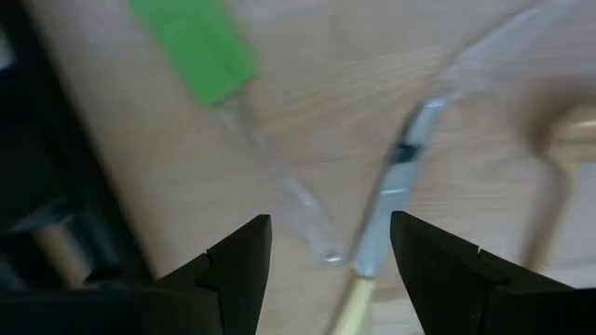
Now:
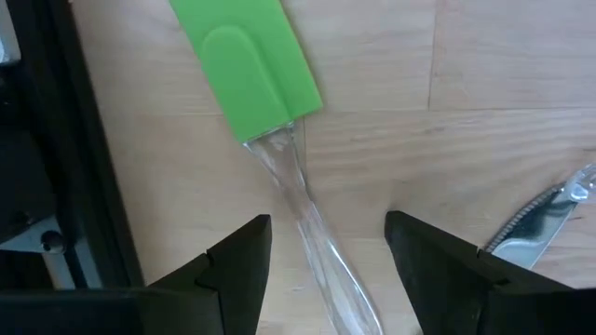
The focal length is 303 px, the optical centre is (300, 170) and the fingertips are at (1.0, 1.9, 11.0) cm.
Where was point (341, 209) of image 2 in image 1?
[285, 146]
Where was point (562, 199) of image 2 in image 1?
[426, 110]
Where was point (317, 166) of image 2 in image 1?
[261, 115]
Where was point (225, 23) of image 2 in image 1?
[177, 18]
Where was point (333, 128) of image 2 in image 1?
[268, 85]
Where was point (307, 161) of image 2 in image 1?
[254, 112]
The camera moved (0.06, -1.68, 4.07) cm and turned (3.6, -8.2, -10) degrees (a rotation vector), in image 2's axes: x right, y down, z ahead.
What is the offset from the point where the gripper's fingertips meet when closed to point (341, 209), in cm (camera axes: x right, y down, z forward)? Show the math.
Same point in image 1: (285, 146)
Lens distortion: small
Without the rotation = (285, 146) rotated by (-3.6, 8.2, 10) degrees = (331, 167)
Disparity in y = 167 - 209 = -42 px
Pixels from centre = 167 - 170 = -3 px
Depth = (focal length · move down - pixels from centre · move ahead) / disparity = (303 · (-1.68) - (-3) · 4.07) / (-42) = (-509.04 - (-12.21)) / (-42) = -496.83 / (-42) = 11.8 cm
Right of the camera = (x - centre x) · depth / focal length = (341 - 300) · 11.8 / 303 = 1.6 cm
Down from the camera = (y - centre y) · depth / focal length = (209 - 170) · 11.8 / 303 = 1.5 cm
Offset = (right, down, depth) - fingertips = (1.6, 1.5, 11.8) - (1.0, 1.9, 11.0) = (0.6, -0.4, 0.8) cm
Is that point where the fingertips would close? maybe
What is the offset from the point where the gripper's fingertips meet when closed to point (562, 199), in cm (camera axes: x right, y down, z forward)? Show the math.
Same point in image 1: (426, 110)
Lens distortion: small
Without the rotation = (426, 110) rotated by (-3.6, 8.2, 10) degrees = (487, 154)
Disparity in x = 487 - 562 = -75 px
Pixels from centre = 487 - 300 = 187 px
Depth = (focal length · move right - pixels from centre · move ahead) / disparity = (303 · 0.06 - 187 · 4.07) / (-75) = (18.18 - 761.09) / (-75) = -742.91 / (-75) = 9.9 cm
Right of the camera = (x - centre x) · depth / focal length = (562 - 300) · 9.9 / 303 = 8.6 cm
Down from the camera = (y - centre y) · depth / focal length = (199 - 170) · 9.9 / 303 = 0.9 cm
Offset = (right, down, depth) - fingertips = (8.6, 0.9, 9.9) - (1.0, 1.9, 11.0) = (7.6, -1.0, -1.1) cm
Is that point where the fingertips would close? no
